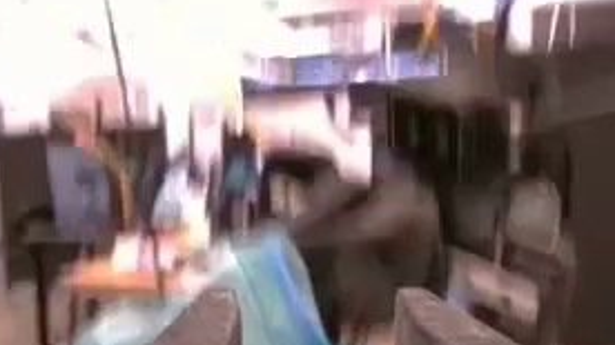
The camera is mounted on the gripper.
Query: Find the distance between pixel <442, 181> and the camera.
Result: around 35.9 centimeters
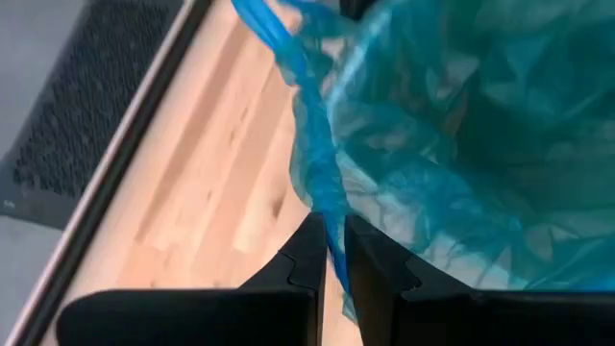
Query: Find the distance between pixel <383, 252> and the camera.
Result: around 7.6 centimeters
